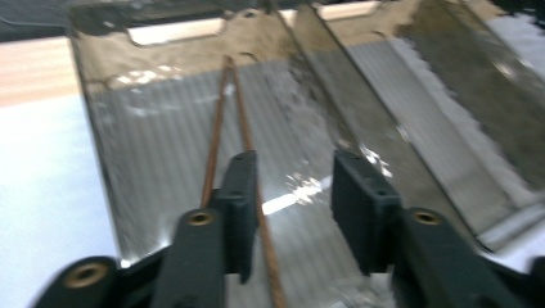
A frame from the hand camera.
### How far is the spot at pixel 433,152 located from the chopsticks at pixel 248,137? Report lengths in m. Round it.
0.20

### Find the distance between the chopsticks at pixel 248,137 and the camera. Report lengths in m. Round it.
0.25

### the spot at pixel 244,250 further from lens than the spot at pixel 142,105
No.

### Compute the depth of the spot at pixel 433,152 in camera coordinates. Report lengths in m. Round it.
0.29

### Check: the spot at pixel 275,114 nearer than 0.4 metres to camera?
Yes.

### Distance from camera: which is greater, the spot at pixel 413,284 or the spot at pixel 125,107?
spot at pixel 125,107

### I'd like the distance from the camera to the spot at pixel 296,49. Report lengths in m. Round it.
0.22

